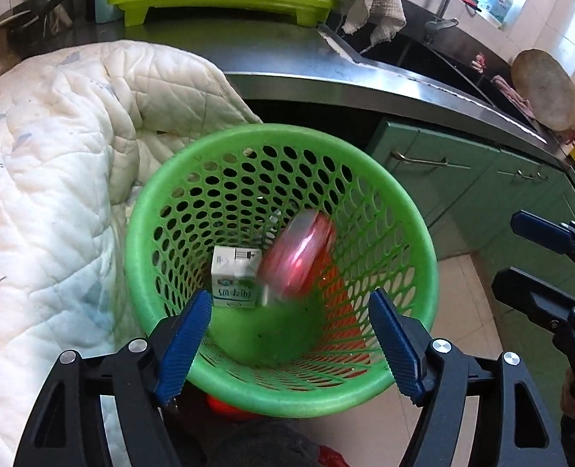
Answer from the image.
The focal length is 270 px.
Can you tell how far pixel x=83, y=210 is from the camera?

13.2 centimeters

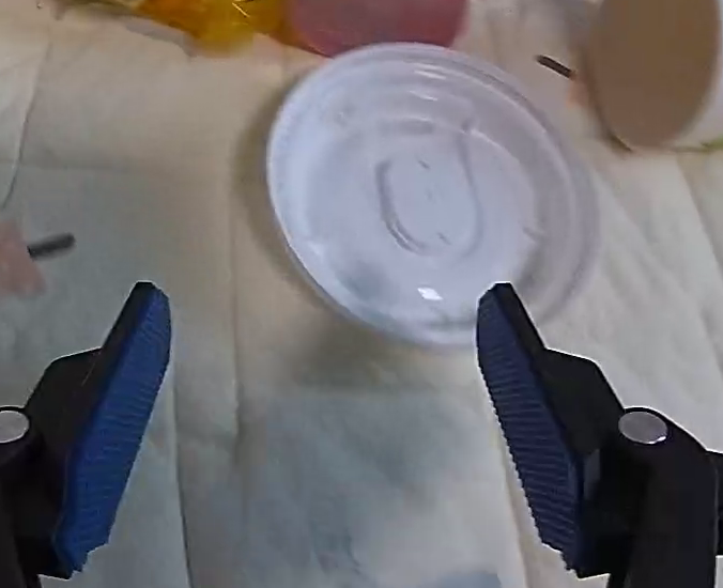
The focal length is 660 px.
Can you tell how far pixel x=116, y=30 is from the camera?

20.2 centimeters

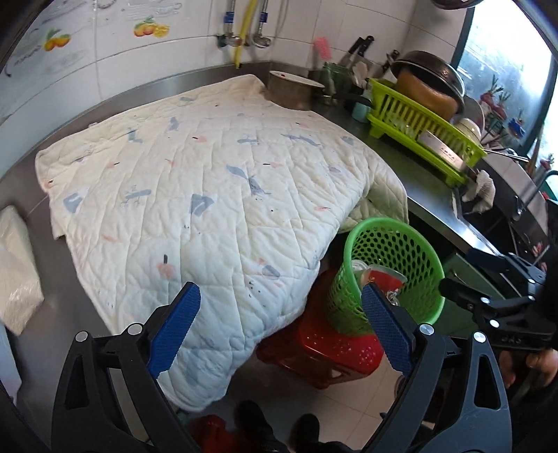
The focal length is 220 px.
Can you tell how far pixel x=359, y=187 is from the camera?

40.3 centimeters

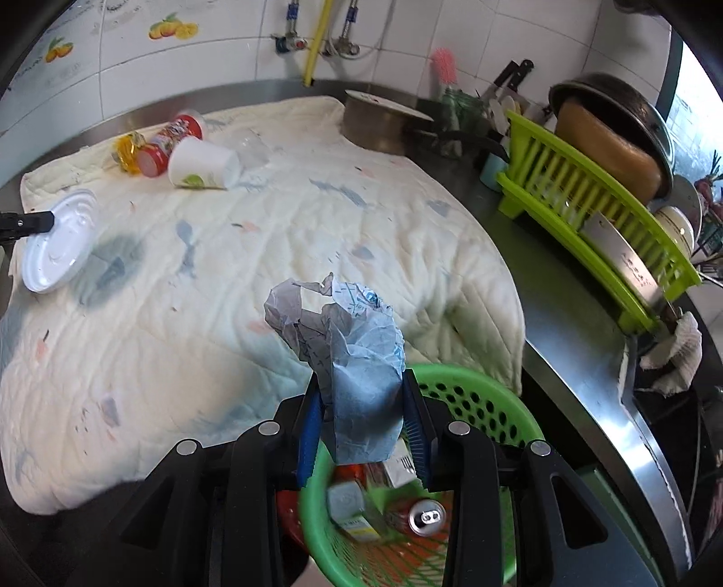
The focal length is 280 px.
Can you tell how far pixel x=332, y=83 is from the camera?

48.7 centimeters

